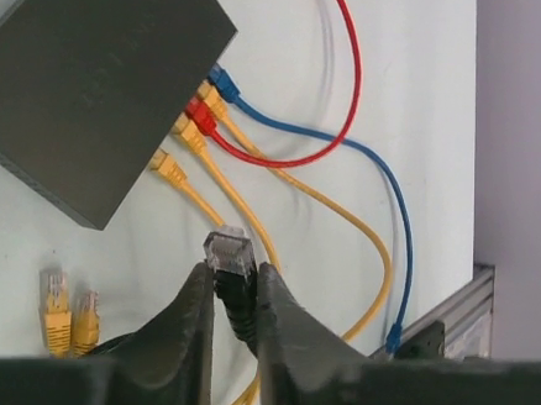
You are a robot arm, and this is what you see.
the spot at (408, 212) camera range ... 0.57 metres
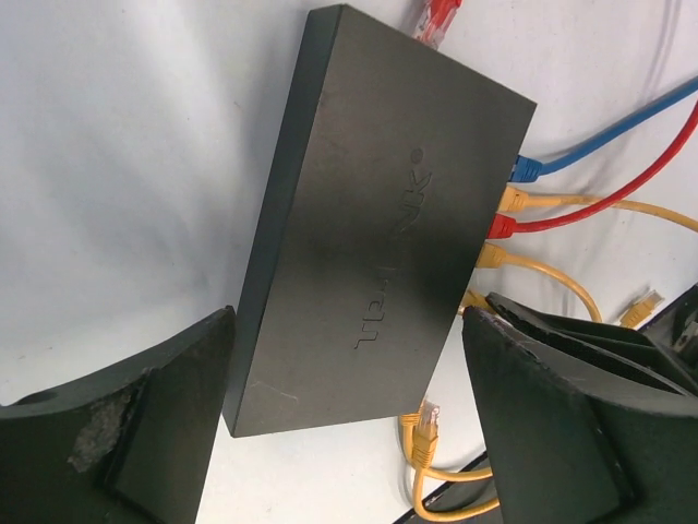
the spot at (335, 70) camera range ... 0.13 metres
